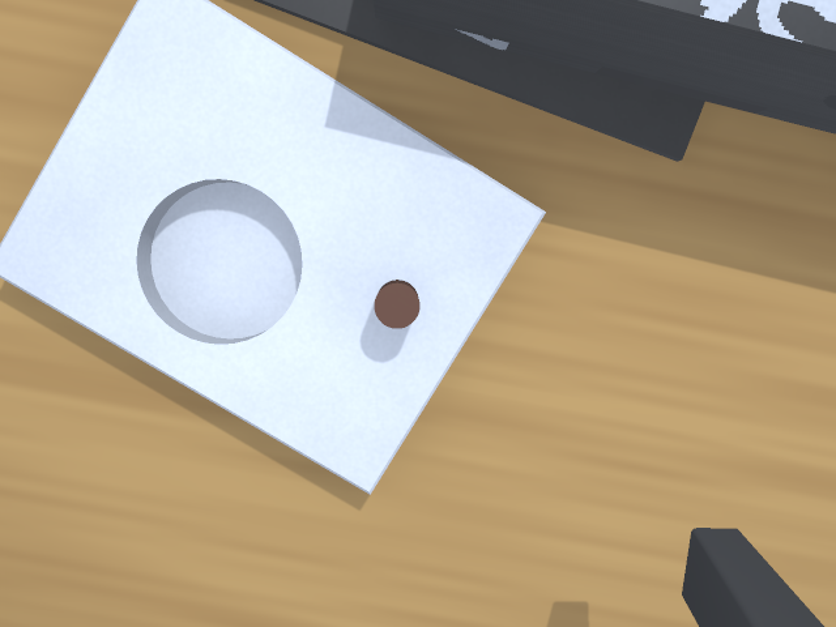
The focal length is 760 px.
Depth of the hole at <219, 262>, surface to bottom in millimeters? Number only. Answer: 7
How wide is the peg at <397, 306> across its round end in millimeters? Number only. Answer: 7
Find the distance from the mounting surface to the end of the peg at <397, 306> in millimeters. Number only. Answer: 10
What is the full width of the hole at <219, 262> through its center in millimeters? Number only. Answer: 27
